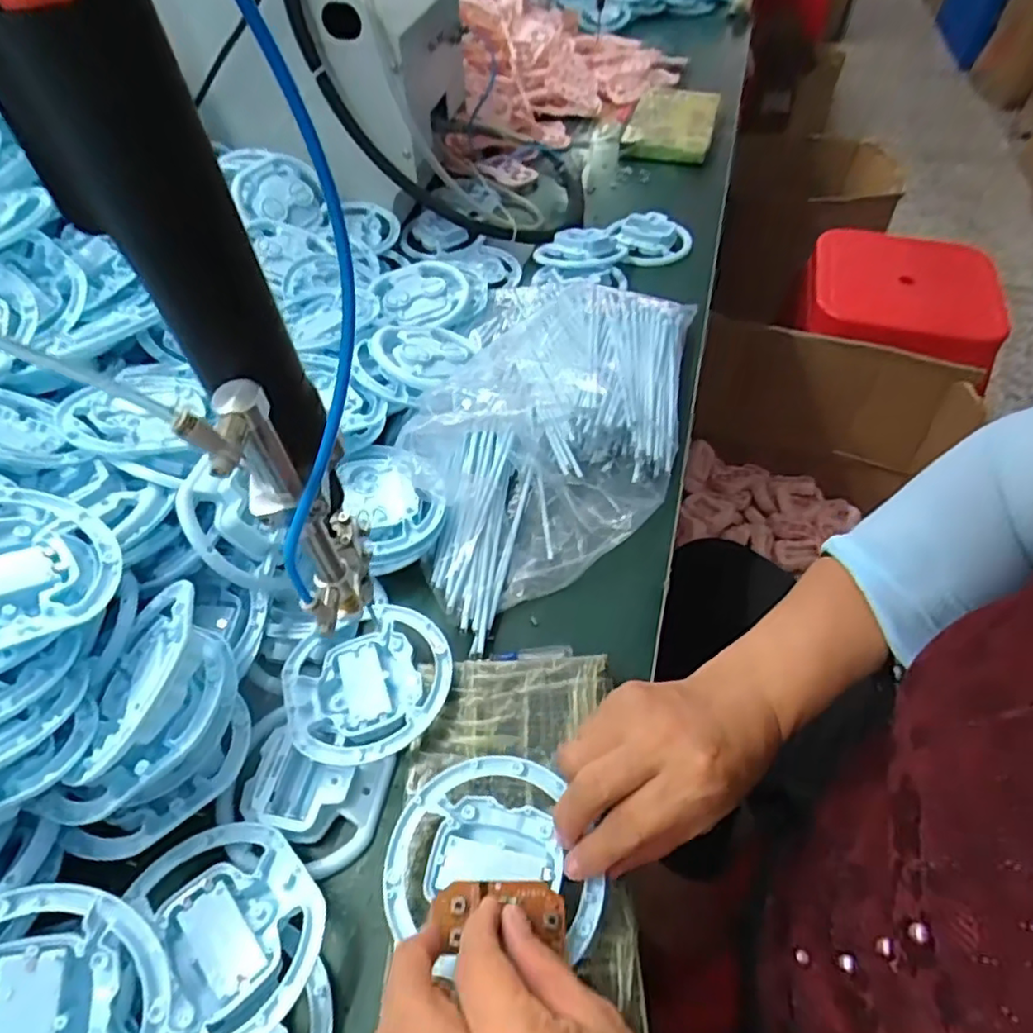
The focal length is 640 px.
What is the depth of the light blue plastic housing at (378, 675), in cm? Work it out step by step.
Endpoints: (281, 682), (452, 682)
Actual size ~ 10.7 cm
Apparent size = 452 - 281 = 171 px
Distance from the camera = focal length * actual size / apparent size = 640 * 10.7 / 171 = 40.0 cm
